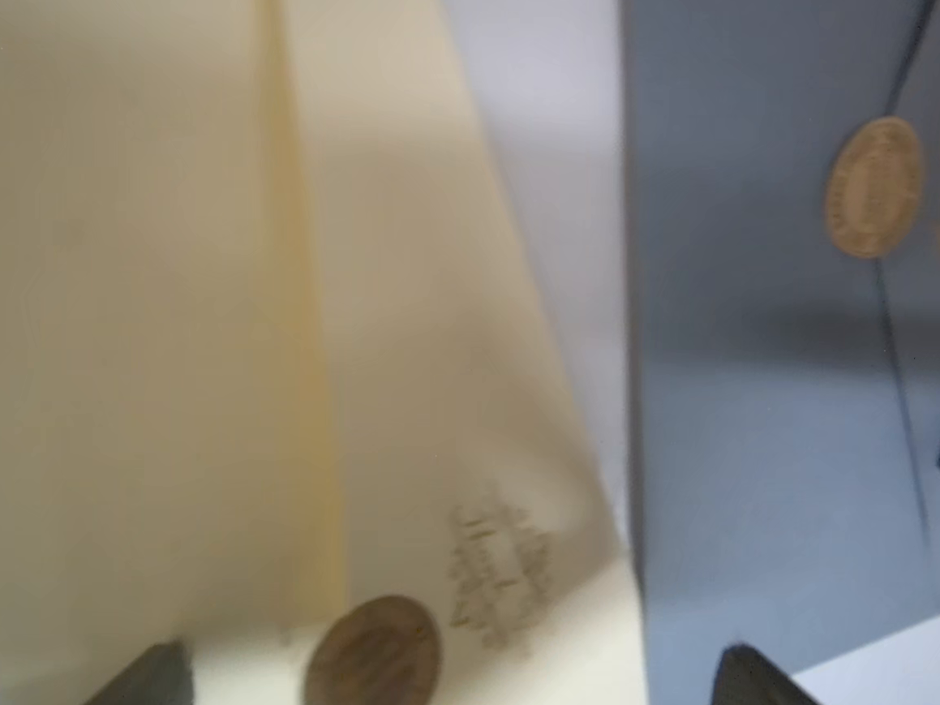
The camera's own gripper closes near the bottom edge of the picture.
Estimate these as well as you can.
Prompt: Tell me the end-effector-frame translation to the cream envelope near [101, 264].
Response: Left 5.5 cm, then up 6.3 cm, then forward 2.1 cm.

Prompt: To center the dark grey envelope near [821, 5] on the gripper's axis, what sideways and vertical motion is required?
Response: Right 6.9 cm, then up 9.9 cm.

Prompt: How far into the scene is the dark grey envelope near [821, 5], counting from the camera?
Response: 10.2 cm.

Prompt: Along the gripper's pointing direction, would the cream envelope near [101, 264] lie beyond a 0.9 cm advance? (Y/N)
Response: Y.

